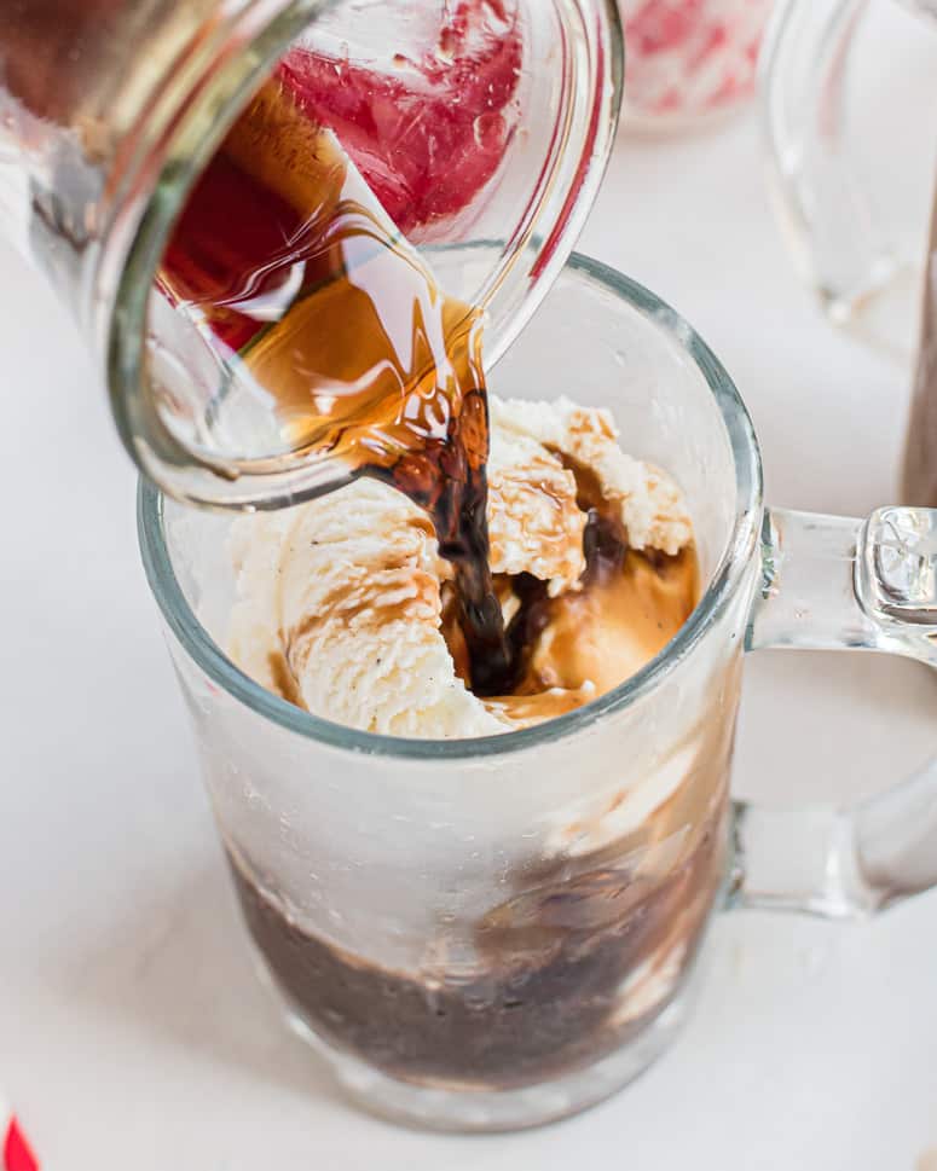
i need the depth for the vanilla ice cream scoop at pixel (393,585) Roughly 0.354 m.
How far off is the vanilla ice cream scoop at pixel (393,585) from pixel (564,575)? About 0.029 m, straight-line.
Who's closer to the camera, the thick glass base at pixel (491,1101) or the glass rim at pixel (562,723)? The glass rim is closest.
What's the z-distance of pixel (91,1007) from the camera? Around 0.401 m.
